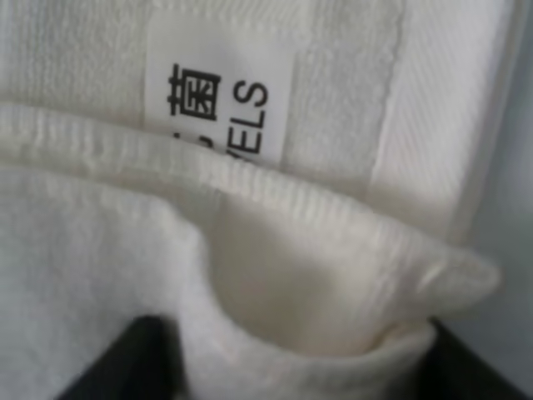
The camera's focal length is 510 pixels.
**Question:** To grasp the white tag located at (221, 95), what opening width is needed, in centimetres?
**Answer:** 3.0 cm

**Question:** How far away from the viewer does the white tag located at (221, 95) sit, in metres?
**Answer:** 0.105 m

